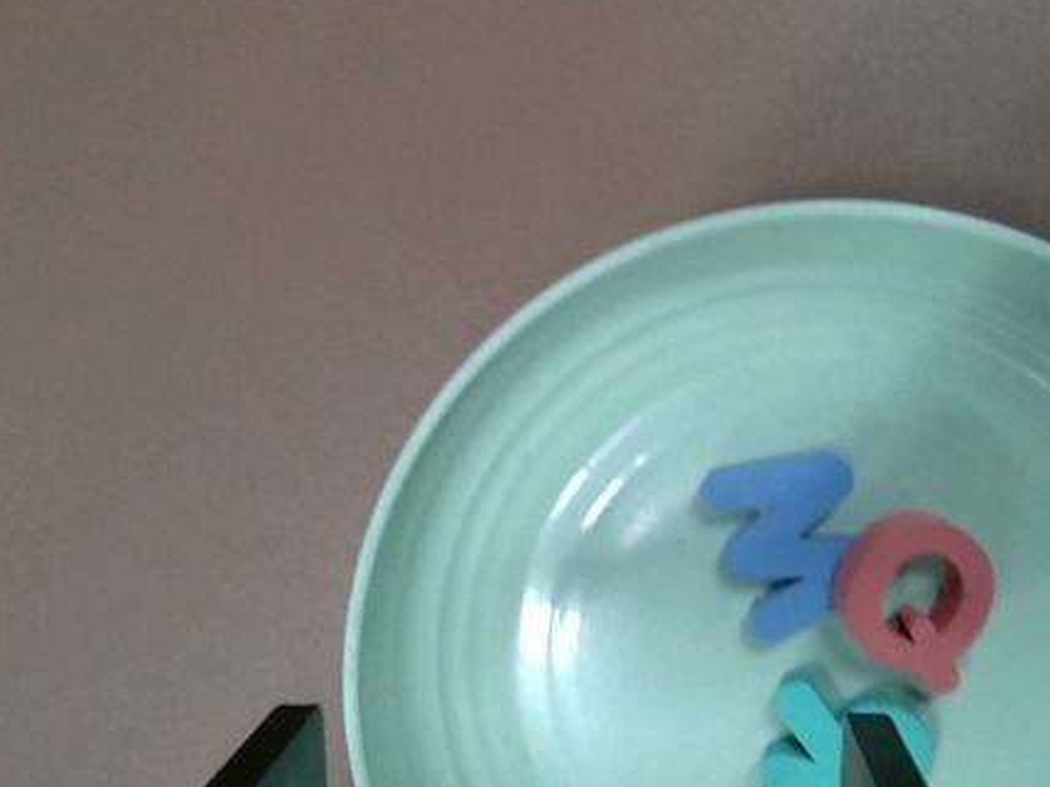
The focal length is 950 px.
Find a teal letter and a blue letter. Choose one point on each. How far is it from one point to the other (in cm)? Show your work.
Teal letter: pixel (815, 741), depth ~ 20.5 cm
Blue letter: pixel (778, 535), depth ~ 20.3 cm
Offset across the image ~ 4.6 cm
Depth offset = 20.5 - 20.3 = 0.2 cm
Straight-line distance = sqrt(offset across the image**2 + depth offset**2) = sqrt(4.6**2 + 0.2**2) = 4.6 cm
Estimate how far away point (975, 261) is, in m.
0.185
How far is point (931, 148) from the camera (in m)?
0.209
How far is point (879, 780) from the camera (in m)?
0.129
